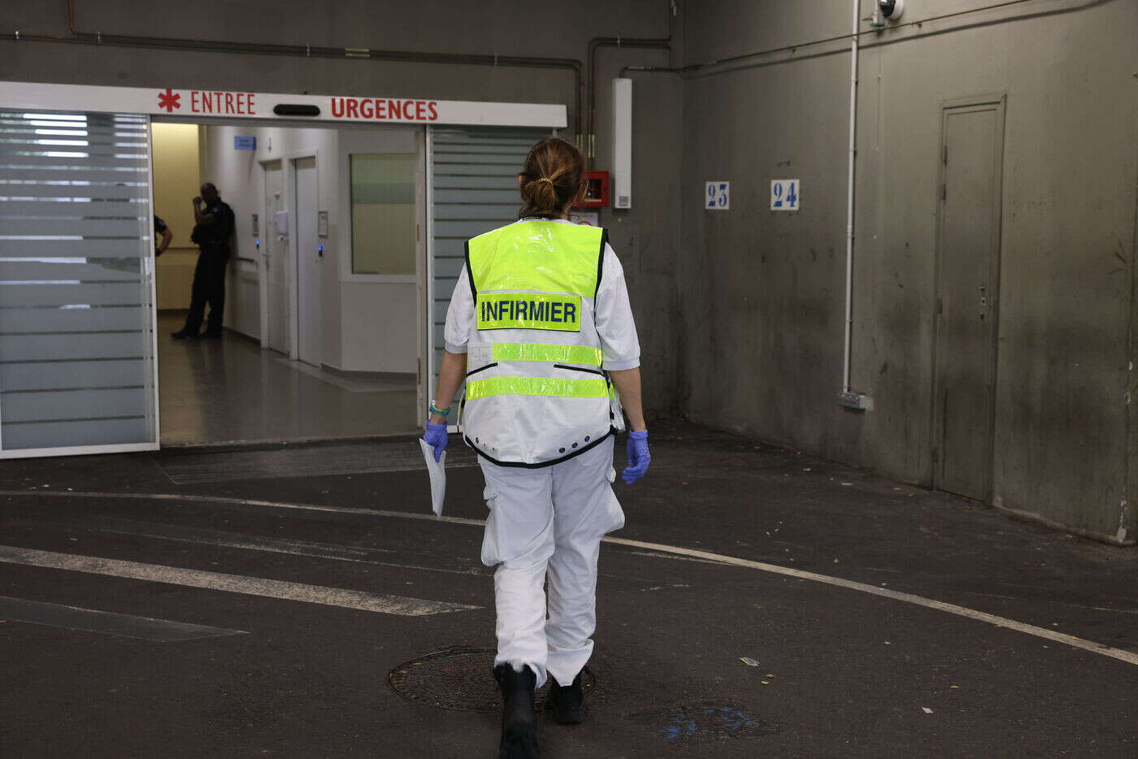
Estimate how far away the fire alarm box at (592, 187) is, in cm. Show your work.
Endpoints: (593, 170), (593, 208)
True size ~ 32.1 cm
Size in the image = 208 - 170 = 38 px
Focal length ~ 1330 px
Distance from the camera = focal length * true size / size in the image = 1330 * 32.1 / 38 = 1123.5 cm
